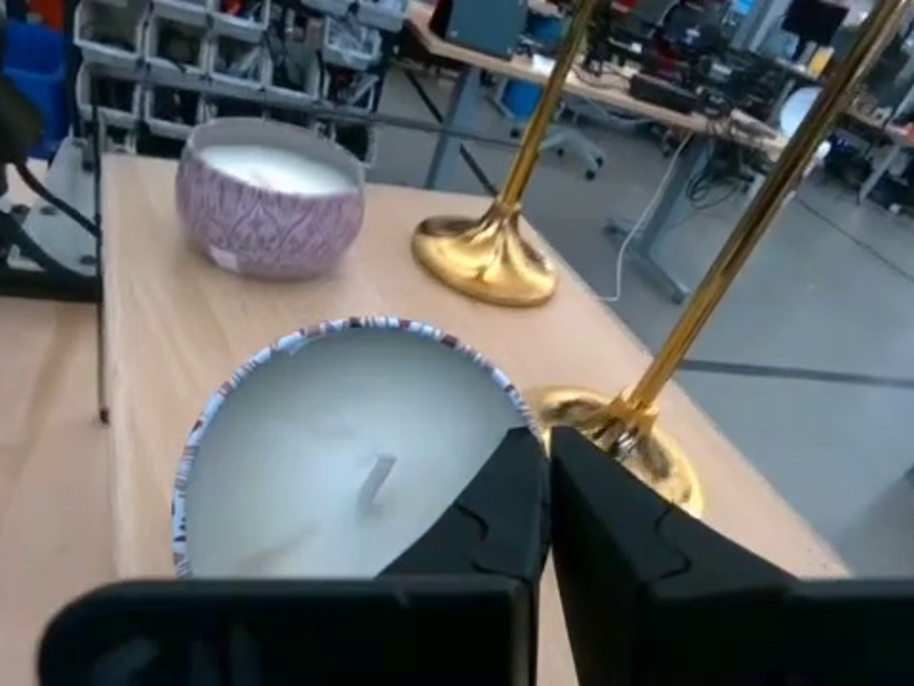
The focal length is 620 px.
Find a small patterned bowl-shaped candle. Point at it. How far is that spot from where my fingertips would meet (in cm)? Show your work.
Where the fingertips would meet: at (538, 450), depth ≈ 10.9 cm
Small patterned bowl-shaped candle: at (271, 202), depth ≈ 19.0 cm
Ahead = object depth - fingertip depth = 19.0 - 10.9 = 8.1 cm
Right of the fingertips ≈ -7.5 cm
Down from the fingertips ≈ -6.3 cm
Total distance = √(ahead² + right² + down²) = √(8.1² + (-7.5)² + (-6.3)²) = 12.7 cm
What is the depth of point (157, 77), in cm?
161.9
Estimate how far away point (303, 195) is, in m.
0.193
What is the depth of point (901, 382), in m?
2.980
